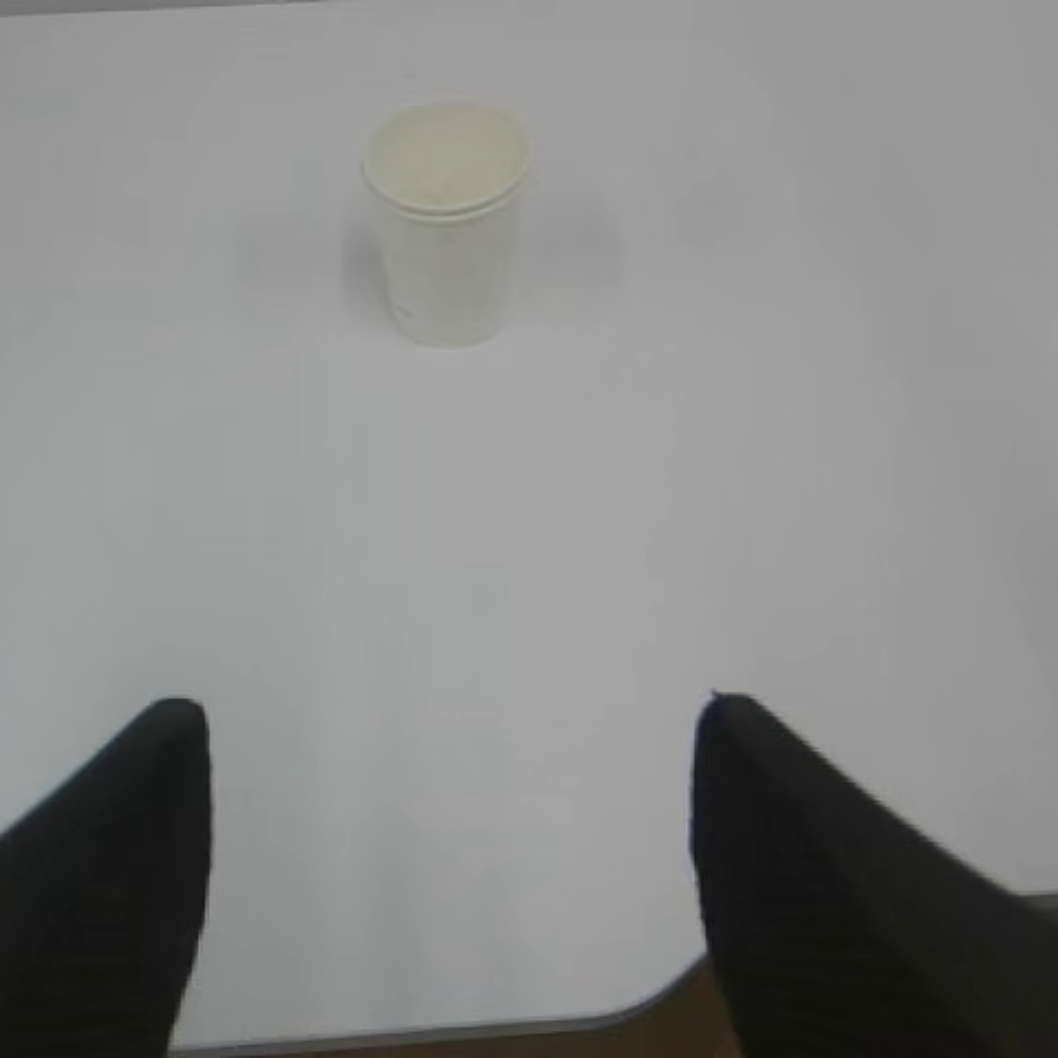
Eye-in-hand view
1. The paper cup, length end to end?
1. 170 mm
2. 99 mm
2.
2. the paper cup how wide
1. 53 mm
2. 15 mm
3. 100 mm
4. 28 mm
1.
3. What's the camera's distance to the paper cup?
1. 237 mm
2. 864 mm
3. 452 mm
3.
